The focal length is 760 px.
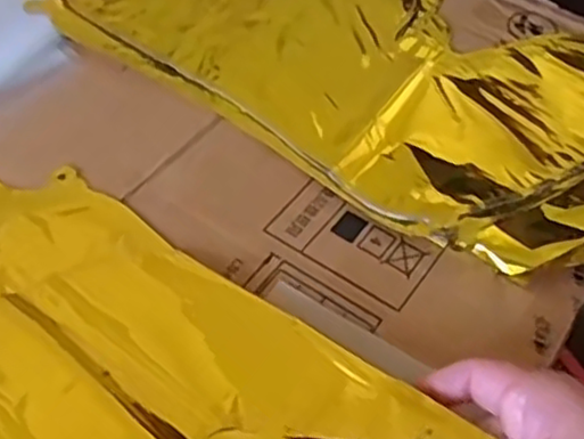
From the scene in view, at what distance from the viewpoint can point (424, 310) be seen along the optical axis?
0.400m

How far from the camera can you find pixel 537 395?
30.7cm

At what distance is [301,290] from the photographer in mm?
409

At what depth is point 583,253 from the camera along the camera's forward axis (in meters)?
0.412

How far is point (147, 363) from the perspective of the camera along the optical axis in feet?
1.217

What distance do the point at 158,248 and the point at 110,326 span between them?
0.053 meters

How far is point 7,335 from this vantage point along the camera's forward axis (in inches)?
14.87

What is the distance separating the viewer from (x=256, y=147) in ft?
1.543

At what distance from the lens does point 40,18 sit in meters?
0.549

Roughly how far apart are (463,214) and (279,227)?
10.6 cm

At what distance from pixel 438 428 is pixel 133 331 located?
0.156m

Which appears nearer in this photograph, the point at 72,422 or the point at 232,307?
the point at 72,422

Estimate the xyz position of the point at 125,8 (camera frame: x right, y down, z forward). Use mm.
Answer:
(-116, -149, 554)

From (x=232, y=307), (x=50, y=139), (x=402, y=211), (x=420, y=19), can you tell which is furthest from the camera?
(x=420, y=19)

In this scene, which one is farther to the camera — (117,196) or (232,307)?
(117,196)

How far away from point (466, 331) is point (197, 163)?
186 millimetres

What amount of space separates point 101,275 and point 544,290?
23.7cm

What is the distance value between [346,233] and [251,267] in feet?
0.194

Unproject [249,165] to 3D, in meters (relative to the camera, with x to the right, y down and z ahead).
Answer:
(-0.025, -0.032, 0.462)

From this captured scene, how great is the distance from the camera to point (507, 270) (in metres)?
0.414

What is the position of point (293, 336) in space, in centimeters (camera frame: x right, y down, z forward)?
(0.1, 5.7, 37.0)

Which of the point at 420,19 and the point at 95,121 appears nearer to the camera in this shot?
the point at 95,121

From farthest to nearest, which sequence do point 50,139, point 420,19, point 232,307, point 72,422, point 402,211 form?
1. point 420,19
2. point 50,139
3. point 402,211
4. point 232,307
5. point 72,422
